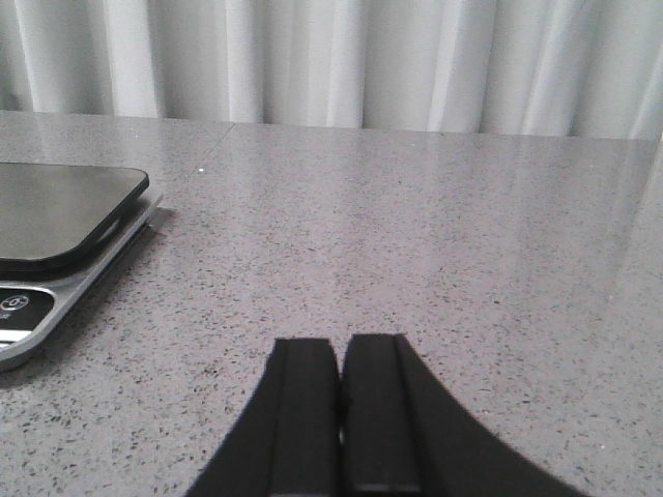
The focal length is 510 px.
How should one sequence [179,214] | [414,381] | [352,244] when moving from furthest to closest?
[179,214] > [352,244] > [414,381]

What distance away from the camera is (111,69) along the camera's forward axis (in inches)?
26.51

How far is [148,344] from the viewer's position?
10.05 inches

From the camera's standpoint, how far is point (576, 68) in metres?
0.646

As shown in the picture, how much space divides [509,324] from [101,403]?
0.682 ft

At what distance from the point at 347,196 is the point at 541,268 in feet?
0.579

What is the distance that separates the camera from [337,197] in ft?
1.476

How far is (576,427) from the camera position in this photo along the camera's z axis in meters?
0.217

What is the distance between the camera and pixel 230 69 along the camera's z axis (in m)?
0.661

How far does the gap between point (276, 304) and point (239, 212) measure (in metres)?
0.138

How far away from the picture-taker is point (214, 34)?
2.170 feet

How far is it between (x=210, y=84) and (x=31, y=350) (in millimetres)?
526

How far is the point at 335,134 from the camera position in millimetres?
652

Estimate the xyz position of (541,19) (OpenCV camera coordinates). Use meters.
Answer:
(0.257, -0.262, 0.621)

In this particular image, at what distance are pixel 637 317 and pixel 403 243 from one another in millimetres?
149

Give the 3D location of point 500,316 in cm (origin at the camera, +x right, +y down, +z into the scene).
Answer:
(9.8, 4.5, 29.0)

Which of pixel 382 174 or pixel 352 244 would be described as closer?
pixel 352 244

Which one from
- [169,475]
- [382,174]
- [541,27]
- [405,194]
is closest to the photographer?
[169,475]

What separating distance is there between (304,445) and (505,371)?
19.8cm

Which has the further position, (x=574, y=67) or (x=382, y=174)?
(x=574, y=67)

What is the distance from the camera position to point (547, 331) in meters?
0.278

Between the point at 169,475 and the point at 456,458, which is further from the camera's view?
the point at 169,475

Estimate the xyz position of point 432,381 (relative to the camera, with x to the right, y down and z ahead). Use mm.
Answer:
(18, 25, 88)
